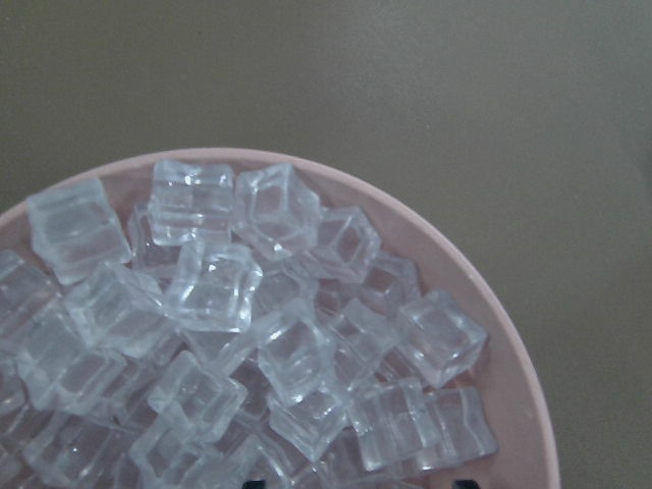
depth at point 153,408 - 152 mm
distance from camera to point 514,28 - 284 mm
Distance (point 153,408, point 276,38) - 209 mm
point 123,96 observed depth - 255 mm
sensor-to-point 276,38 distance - 269 mm
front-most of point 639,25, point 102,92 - point 102,92
